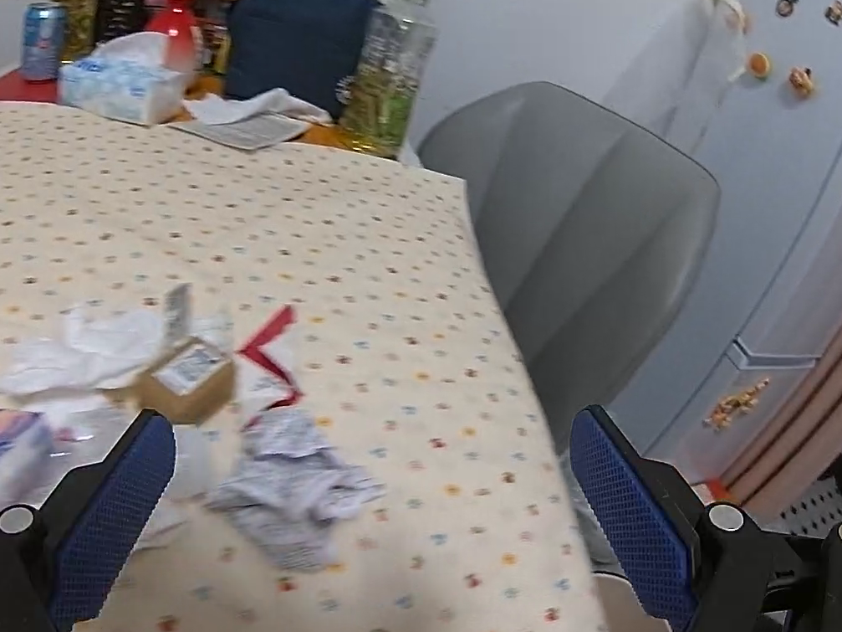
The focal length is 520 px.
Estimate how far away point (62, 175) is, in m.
0.406
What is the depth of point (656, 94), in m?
1.042
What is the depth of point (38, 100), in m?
0.543
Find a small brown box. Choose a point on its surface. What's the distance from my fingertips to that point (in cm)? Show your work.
Where the fingertips would meet: at (367, 404), depth: about 13.1 cm
Small brown box: at (191, 382), depth: about 23.5 cm
Ahead = object depth - fingertip depth = 23.5 - 13.1 = 10.4 cm
Right of the fingertips: about -8.6 cm
Down from the fingertips: about 2.0 cm
Distance = sqrt(ahead^2 + right^2 + down^2) = sqrt(10.4^2 + (-8.6)^2 + 2.0^2) = 13.6 cm
